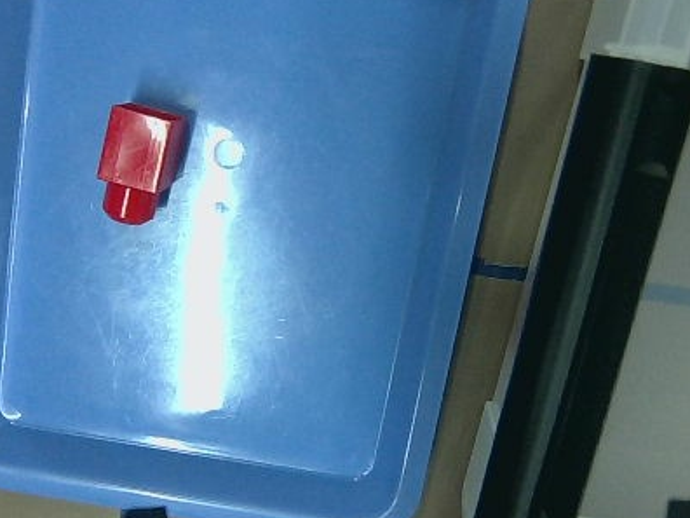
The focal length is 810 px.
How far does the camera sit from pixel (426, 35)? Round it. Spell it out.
forty centimetres

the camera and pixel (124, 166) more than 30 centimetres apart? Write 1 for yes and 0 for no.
1

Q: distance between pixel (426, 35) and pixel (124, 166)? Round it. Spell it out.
sixteen centimetres

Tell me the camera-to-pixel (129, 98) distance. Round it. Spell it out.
forty-one centimetres

